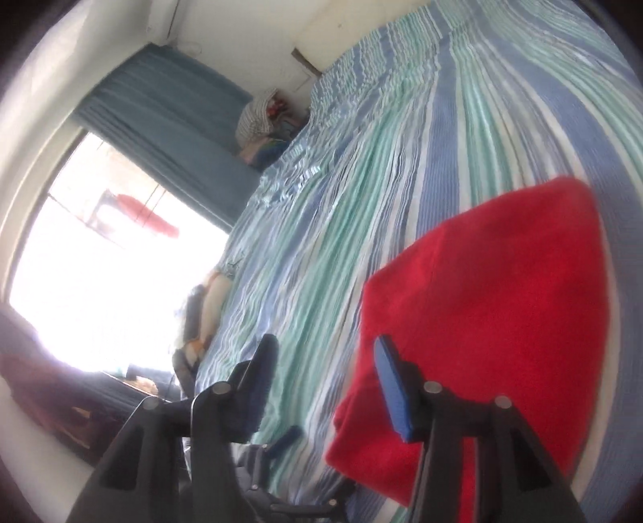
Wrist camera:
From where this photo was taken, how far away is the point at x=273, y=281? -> About 460 mm.
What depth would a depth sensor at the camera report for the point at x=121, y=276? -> About 1797 mm.
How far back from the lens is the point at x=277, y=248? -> About 523 mm.
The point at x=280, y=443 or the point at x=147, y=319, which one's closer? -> The point at x=280, y=443.
